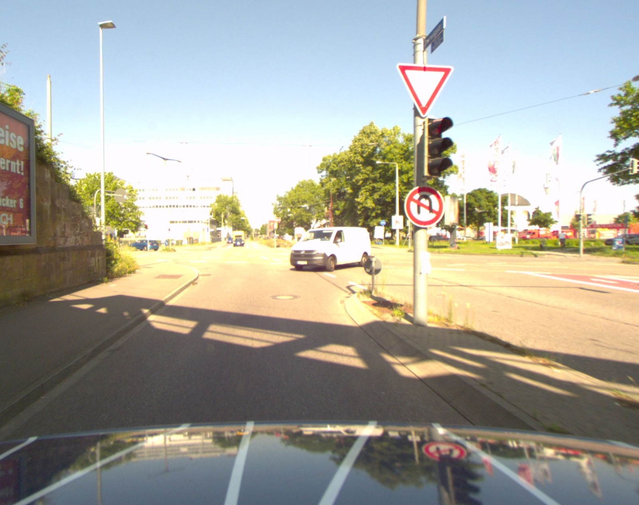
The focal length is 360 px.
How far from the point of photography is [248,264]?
2146 cm

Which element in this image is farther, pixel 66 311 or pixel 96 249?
pixel 96 249

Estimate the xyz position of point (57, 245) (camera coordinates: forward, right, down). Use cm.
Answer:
(860, -695, -16)

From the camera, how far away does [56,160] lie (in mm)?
8316

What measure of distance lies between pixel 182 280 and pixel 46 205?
569cm

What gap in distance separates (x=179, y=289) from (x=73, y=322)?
14.3ft

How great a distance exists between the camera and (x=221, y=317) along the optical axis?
7.42 meters

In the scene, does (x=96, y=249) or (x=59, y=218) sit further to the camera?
(x=96, y=249)

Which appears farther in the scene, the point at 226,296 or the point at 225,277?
the point at 225,277

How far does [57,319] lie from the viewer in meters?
6.38

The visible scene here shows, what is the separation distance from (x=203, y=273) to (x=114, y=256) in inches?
182

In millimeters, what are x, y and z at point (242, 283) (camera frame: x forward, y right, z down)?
(12814, -2764, 1122)

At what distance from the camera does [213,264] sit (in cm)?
2085

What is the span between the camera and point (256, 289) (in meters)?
11.5

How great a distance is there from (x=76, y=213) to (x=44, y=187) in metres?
1.72

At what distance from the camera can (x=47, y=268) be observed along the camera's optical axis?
26.3 feet

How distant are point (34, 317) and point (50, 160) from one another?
14.1 ft

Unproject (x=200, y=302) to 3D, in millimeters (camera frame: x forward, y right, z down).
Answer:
(9100, -3064, 1309)

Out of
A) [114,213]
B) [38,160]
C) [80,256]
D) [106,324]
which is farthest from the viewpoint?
[114,213]

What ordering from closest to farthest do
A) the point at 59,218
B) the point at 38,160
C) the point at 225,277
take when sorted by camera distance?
the point at 38,160, the point at 59,218, the point at 225,277

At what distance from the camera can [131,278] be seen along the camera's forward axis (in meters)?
12.7

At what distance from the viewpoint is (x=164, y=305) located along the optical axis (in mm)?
8196

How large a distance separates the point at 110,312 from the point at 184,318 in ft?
5.49
